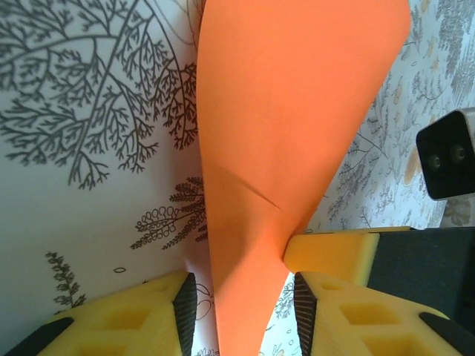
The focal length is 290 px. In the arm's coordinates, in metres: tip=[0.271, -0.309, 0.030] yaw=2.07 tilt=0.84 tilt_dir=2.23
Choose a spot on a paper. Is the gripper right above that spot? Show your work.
Paper: pixel (289, 111)
Going straight down, the gripper lands at: (217, 267)
Offset right in the image ~ 0.037 m
Offset up in the image ~ 0.051 m
Image right, in the arm's axes = (cos(yaw), sin(yaw)) = (cos(2.07), sin(2.07)) = (-0.479, 0.878)
Image up, in the arm's axes = (-sin(yaw), cos(yaw)) = (-0.878, -0.479)
Move = offset right * image right + offset up * image up = 0.037 * (-0.479, 0.878) + 0.051 * (-0.878, -0.479) = (-0.063, 0.008) m
New position = tip + move = (0.271, -0.309) + (-0.063, 0.008) = (0.208, -0.301) m
Distance to move = sqrt((-0.063)**2 + 0.008**2) = 0.064 m
Lined up (within 0.02 m)? 0.064 >= 0.02, so no
